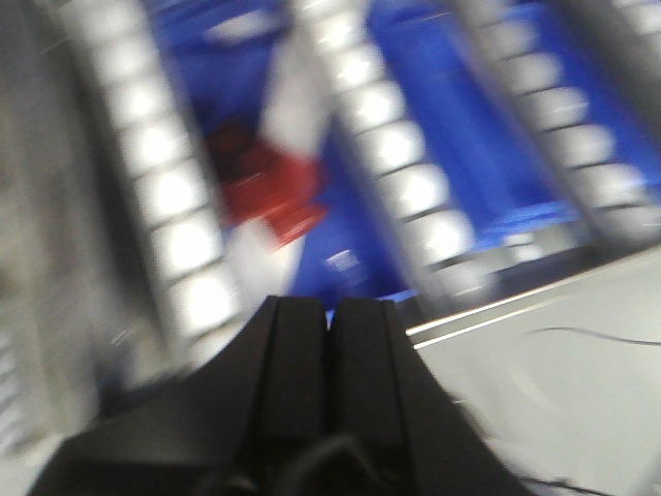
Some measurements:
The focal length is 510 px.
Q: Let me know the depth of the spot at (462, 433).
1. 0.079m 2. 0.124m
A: 1
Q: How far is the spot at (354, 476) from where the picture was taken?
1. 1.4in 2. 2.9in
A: 2
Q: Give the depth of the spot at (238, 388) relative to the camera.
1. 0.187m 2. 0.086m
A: 2
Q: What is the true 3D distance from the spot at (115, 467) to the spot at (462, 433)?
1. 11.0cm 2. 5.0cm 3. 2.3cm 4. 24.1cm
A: 2
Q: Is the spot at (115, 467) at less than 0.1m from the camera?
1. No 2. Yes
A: 2
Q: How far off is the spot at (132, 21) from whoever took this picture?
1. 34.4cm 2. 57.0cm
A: 1
